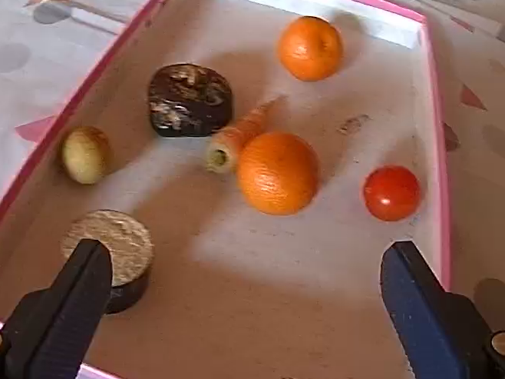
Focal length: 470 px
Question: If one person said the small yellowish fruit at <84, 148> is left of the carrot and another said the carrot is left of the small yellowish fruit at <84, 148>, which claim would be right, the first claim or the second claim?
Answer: the first claim

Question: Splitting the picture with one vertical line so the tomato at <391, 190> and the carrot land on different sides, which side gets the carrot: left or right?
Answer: left

